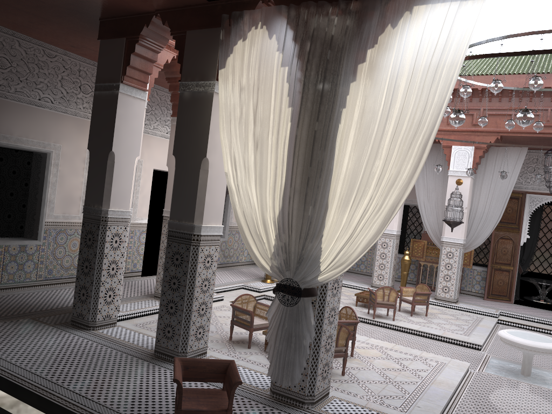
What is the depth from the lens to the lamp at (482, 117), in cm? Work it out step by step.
Edge pixels: (486, 87), (485, 126)
Real size across the line of sight ≈ 32.8 cm
Size in the image = √((486 - 485)² + (126 - 87)²) = 39 px
Focal length ≈ 480 px
Distance from the camera = focal length × real size / size in the image = 480 × 32.8 / 39 = 403.7 cm
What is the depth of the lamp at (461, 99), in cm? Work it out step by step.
Edge pixels: (463, 81), (463, 111)
Real size across the line of sight ≈ 25.3 cm
Size in the image = 111 - 81 = 30 px
Distance from the camera = focal length × real size / size in the image = 480 × 25.3 / 30 = 404.8 cm
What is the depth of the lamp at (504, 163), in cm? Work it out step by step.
Edge pixels: (505, 148), (505, 179)
Real size across the line of sight ≈ 31.2 cm
Size in the image = 179 - 148 = 31 px
Distance from the camera = focal length × real size / size in the image = 480 × 31.2 / 31 = 483.1 cm
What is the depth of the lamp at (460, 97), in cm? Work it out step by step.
Edge pixels: (467, 73), (453, 126)
Real size across the line of sight ≈ 27.5 cm
Size in the image = √((467 - 453)² + (126 - 73)²) = 55 px
Distance from the camera = focal length × real size / size in the image = 480 × 27.5 / 55 = 240.0 cm
